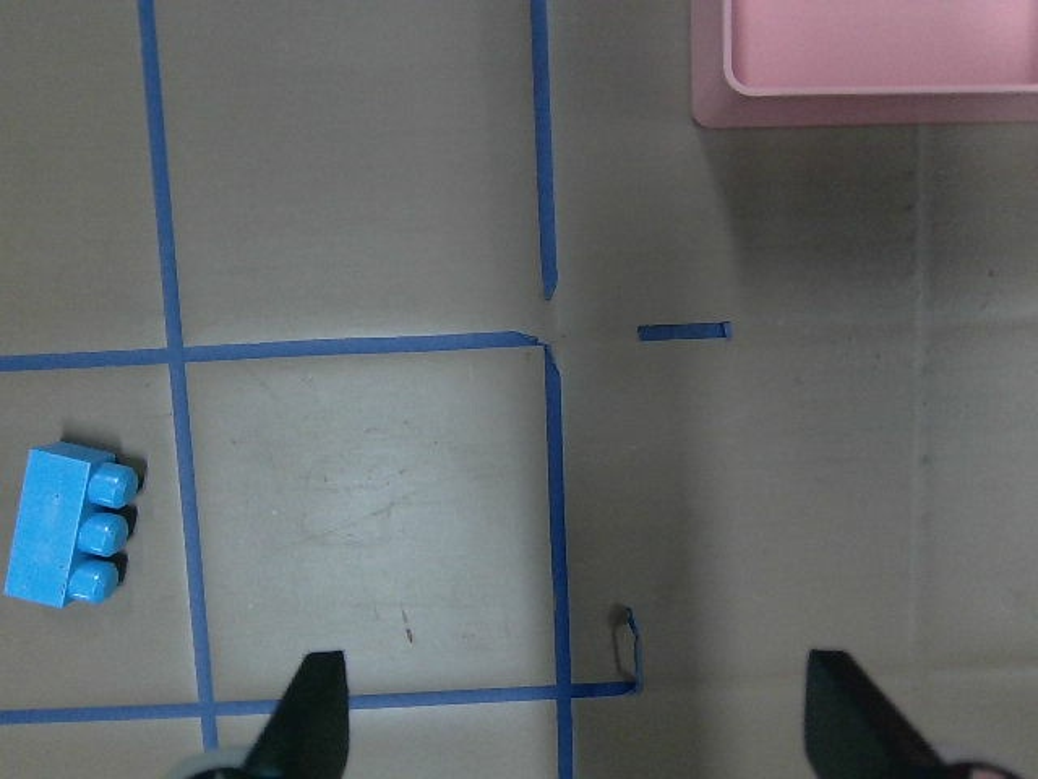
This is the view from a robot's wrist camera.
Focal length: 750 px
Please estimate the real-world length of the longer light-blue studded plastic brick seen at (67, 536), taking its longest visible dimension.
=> approximately 100 millimetres
